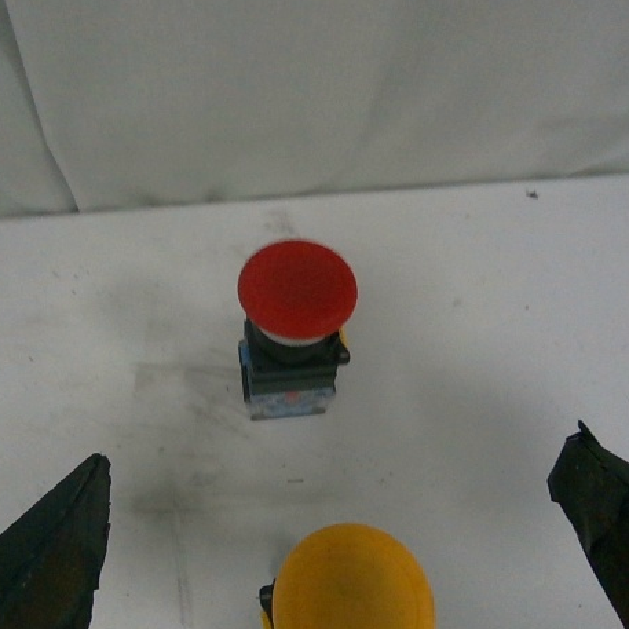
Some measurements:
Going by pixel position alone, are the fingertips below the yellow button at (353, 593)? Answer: no
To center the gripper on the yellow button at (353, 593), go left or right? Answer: right
